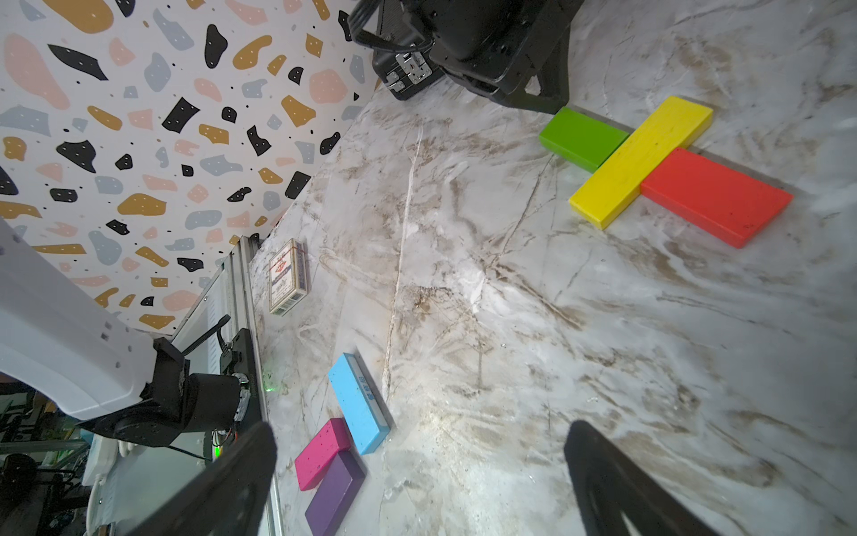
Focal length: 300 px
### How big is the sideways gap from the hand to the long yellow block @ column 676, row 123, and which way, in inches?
Around 6.4 inches right.

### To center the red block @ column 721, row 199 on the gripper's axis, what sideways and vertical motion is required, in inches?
Move the gripper 6.6 inches right and 1.7 inches up.

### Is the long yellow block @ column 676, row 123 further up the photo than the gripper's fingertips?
Yes.

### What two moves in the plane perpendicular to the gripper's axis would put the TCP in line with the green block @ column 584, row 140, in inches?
Shift 4.8 inches right and 2.6 inches up.

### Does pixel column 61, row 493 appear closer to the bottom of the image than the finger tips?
Yes.

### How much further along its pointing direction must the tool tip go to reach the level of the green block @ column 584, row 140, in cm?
18.1 centimetres along the approach axis.

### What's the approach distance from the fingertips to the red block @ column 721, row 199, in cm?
10.5 centimetres more.

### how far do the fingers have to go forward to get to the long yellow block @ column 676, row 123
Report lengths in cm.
Roughly 15.1 centimetres.

